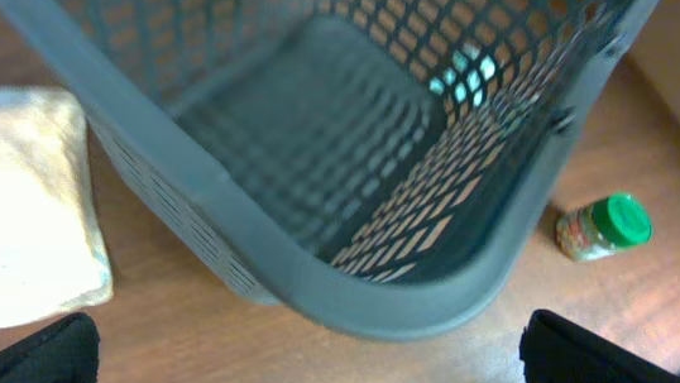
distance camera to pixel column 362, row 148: 19 inches
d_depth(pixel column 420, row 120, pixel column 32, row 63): 5 inches
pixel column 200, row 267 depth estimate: 16 inches
